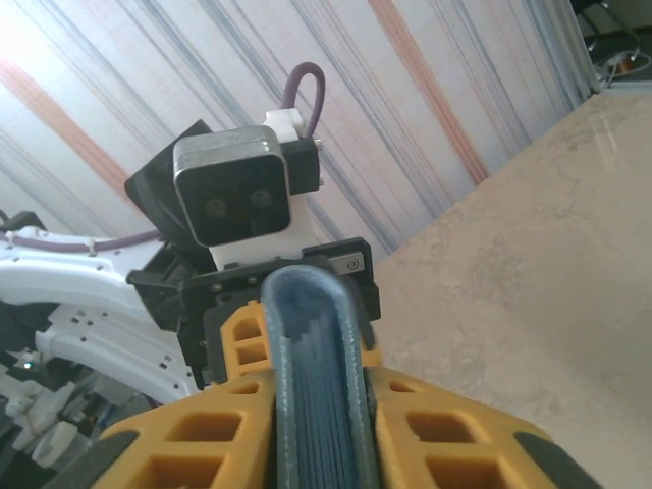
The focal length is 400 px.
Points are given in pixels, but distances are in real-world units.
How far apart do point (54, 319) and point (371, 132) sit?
55.6cm

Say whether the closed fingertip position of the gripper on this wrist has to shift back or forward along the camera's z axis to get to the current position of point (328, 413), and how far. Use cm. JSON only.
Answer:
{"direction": "back", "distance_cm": 1.8}

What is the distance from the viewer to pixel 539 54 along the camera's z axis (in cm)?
72.7

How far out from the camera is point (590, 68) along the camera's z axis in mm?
732

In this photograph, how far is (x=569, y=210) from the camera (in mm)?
542

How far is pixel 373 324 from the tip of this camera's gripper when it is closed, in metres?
0.546

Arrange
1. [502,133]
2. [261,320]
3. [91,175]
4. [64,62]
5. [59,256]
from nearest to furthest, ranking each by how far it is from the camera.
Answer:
[261,320] < [59,256] < [64,62] < [91,175] < [502,133]

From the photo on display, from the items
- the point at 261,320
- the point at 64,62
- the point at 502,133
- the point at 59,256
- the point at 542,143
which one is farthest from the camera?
the point at 502,133

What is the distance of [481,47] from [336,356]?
775mm

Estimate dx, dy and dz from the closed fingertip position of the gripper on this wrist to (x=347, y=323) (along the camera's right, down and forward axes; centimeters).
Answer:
(0.5, -1.6, -0.8)

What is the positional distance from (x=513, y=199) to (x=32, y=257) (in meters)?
0.636

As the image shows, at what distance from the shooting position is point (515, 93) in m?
0.749

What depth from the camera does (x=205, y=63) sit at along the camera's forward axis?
2.083 ft

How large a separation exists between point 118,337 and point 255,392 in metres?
0.416

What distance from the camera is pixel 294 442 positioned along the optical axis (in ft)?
0.230

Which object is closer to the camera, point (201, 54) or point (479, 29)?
point (201, 54)

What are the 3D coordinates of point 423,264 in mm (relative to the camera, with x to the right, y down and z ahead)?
(164, 37, 661)

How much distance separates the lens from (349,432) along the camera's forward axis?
0.075 meters

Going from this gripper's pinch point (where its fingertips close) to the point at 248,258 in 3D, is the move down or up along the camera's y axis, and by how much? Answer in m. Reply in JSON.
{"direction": "up", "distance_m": 0.026}

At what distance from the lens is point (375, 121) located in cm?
72.0

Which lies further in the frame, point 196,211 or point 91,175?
point 91,175

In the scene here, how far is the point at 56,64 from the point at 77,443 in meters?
0.725

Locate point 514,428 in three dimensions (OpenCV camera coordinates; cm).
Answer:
(3.1, 3.0, 6.4)

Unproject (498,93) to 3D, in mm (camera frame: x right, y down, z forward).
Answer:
(327, -278, 744)

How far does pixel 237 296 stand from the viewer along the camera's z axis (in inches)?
6.83

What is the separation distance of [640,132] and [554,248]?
236mm

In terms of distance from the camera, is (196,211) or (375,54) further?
(375,54)
